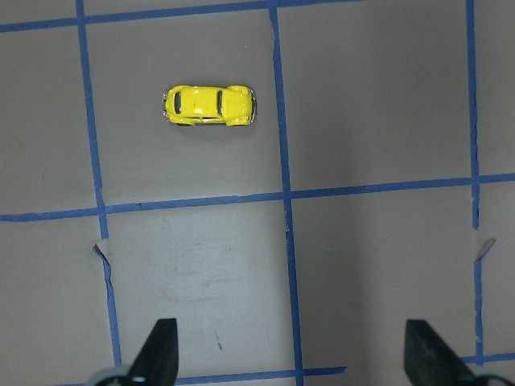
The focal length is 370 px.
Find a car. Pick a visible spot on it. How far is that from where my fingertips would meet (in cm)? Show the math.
Where the fingertips would meet: at (288, 327), depth ~ 16.0 cm
Car: at (209, 106), depth ~ 44.6 cm
Forward = object depth - fingertip depth = 44.6 - 16.0 = 28.6 cm
Right of the fingertips ~ -7.3 cm
Down from the fingertips ~ -16.1 cm
Total distance = sqrt(forward**2 + right**2 + down**2) = sqrt(28.6**2 + (-7.3)**2 + (-16.1)**2) = 33.6 cm
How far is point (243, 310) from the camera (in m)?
0.494
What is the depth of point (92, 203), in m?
0.484
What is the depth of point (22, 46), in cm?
46.8
